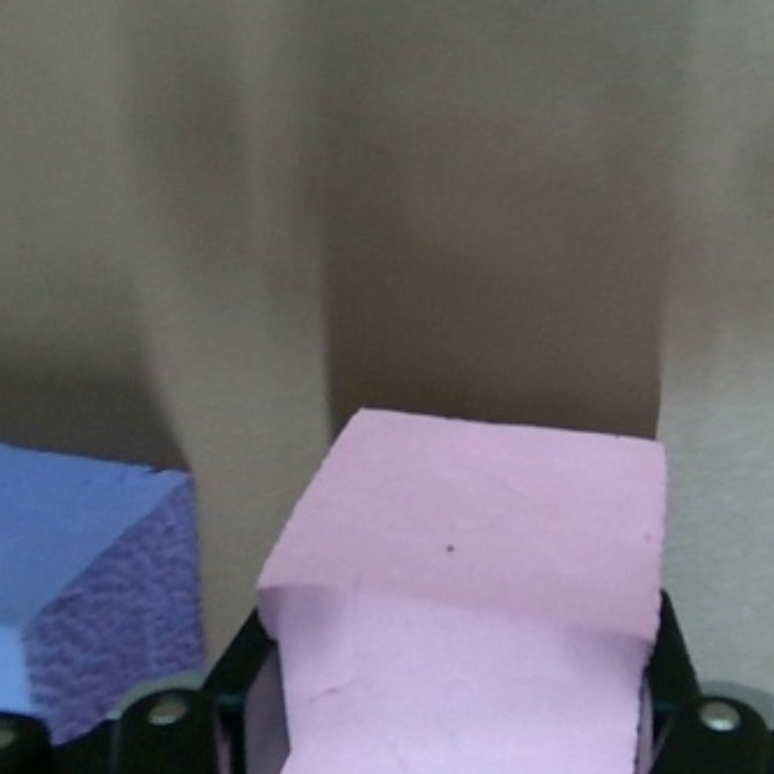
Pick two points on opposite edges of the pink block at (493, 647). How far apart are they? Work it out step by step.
True size ~ 5.4 cm
Edges: (275, 635), (648, 657)
Size in the image = sqrt((648 - 275)**2 + (657 - 635)**2) = 374 px
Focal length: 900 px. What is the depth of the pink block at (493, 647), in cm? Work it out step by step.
Distance = focal length * true size / size in the image = 900 * 5.4 / 374 = 13.0 cm
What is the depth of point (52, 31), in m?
0.182
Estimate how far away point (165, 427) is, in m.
0.207
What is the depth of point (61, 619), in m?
0.165
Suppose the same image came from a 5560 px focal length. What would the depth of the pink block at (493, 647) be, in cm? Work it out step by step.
Distance = focal length * true size / size in the image = 5560 * 5.4 / 374 = 80.3 cm
